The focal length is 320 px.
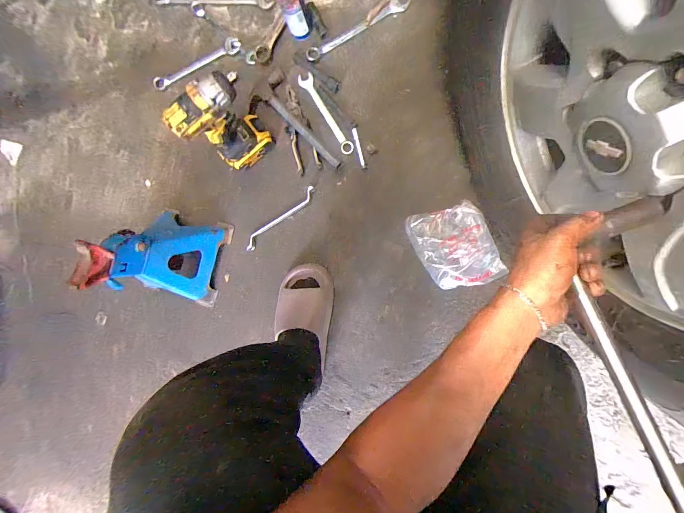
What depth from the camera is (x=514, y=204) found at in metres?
0.57

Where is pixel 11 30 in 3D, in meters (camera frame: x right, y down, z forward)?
(-0.879, -0.600, 0.851)

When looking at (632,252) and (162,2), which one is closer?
(632,252)

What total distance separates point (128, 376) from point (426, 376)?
86.6 centimetres

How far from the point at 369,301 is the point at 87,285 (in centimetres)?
51.3

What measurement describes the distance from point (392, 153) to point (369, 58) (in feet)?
0.73

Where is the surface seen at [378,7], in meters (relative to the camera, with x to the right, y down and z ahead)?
(0.082, -0.556, 0.717)

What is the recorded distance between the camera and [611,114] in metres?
0.31

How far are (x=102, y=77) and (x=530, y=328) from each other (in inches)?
45.54

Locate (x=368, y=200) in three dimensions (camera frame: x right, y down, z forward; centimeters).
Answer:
(6.0, -12.5, 72.0)

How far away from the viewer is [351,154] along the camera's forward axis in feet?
2.34

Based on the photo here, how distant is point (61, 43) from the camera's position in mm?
844

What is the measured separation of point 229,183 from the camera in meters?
0.77

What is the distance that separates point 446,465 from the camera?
30.6 cm

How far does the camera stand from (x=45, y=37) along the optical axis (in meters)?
0.84

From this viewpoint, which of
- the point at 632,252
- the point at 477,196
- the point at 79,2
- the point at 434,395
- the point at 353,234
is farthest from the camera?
the point at 79,2

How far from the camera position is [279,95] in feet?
2.40

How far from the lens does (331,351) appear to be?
0.72m

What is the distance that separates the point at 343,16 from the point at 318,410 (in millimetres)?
895

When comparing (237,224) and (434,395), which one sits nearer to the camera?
(434,395)

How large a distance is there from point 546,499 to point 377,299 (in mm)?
425

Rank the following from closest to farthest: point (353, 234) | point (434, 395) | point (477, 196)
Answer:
point (434, 395), point (477, 196), point (353, 234)
